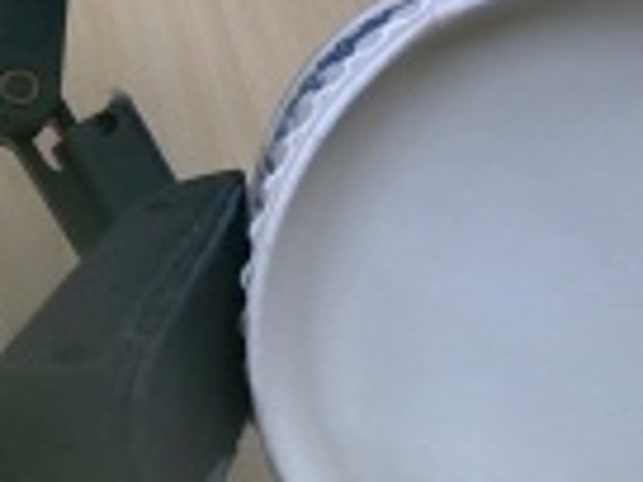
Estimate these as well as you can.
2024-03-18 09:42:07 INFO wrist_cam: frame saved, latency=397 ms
Query: I'd like to know how much farther the spot at pixel (40, 68) is than the spot at pixel (593, 229) from where the camera is.
Result: 2.1 in behind.
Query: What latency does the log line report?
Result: 397 ms
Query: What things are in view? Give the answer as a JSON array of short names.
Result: ["white round dish with a blue patterned rim", "dark gripper", "light wooden surface"]
Query: Could you estimate how far the white base disc at (607, 323) is from the camera?
Result: I'd say 3.3 in.
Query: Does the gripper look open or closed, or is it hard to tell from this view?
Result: Hard to tell
Query: What's the length of the vector from the spot at pixel (40, 68) to the white base disc at (607, 323)?
Result: Straight line: 3.3 in.
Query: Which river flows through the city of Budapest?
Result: The Danube flows through Budapest.
Query: In this image, is the spot at pixel (286, 285) over 8 in away from the camera? Answer yes or no.
Result: no
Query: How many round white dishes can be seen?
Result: There is one round white dish.
